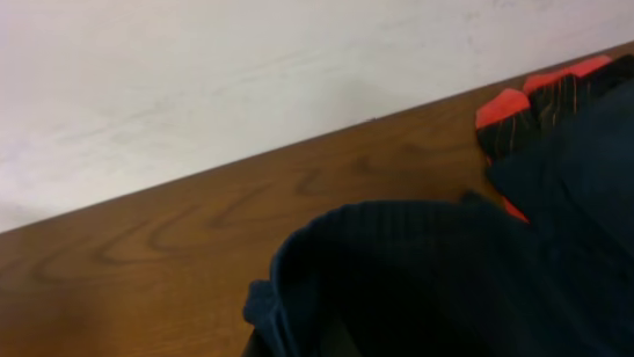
> Which is closer to where the photo was taken from, point (540, 334) or point (168, 313)? Tell me briefly.
Point (540, 334), it seems.
> The white wall at (221, 65) is how far from the camera? Answer in a sentence.
The camera is 47.1 cm from the white wall at (221, 65).
> How do point (631, 210) and point (380, 65) compare, which is closer to the camera? Tell me briefly.
Point (631, 210), by the look of it.
> which one is more distant point (253, 123) or point (604, 228)
Answer in a sentence.
Point (253, 123) is further away.
> I'd like the distance from the camera to point (72, 291). Tell me briefly.
Around 53.4 cm.
> What's the length of the vector from point (631, 210) to point (253, 123)? Answer in a sentence.
I'd say 45.4 cm.
> Let me check the distance from the white wall at (221, 65) to point (72, 291). Tell me briefly.
Around 39.8 cm.
> Q: distance between point (380, 65) and point (540, 334)? Tell me briefly.
36.1 cm or so.
